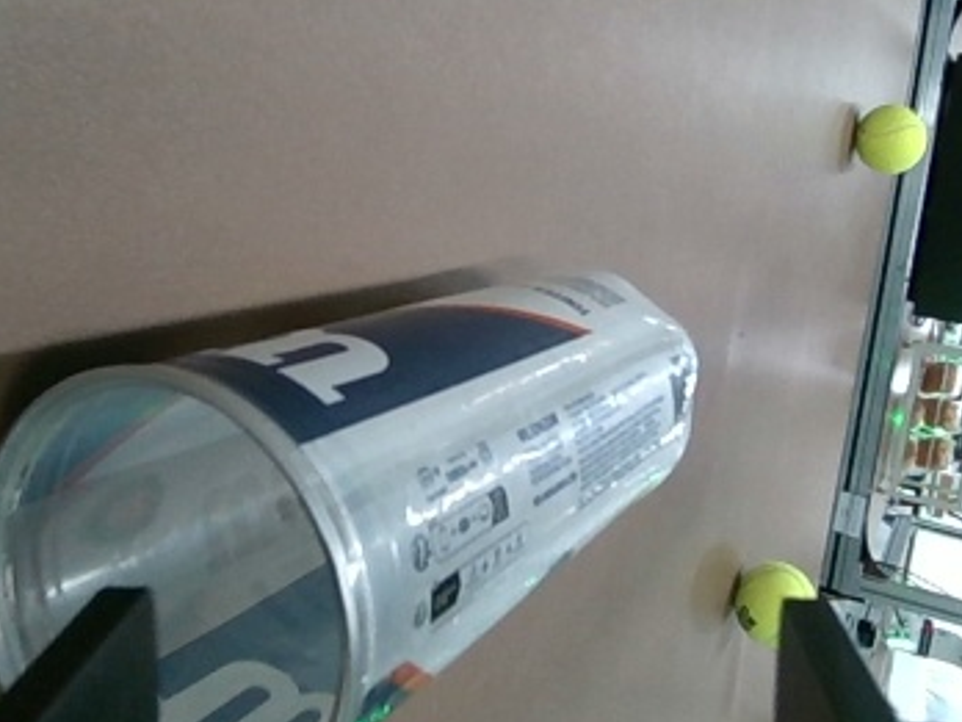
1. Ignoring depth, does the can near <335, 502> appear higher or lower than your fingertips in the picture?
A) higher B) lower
A
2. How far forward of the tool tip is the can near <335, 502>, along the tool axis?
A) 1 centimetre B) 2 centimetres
A
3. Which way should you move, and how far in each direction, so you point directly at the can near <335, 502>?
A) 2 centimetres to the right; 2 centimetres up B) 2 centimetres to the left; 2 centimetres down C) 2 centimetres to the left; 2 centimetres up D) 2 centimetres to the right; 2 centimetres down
C
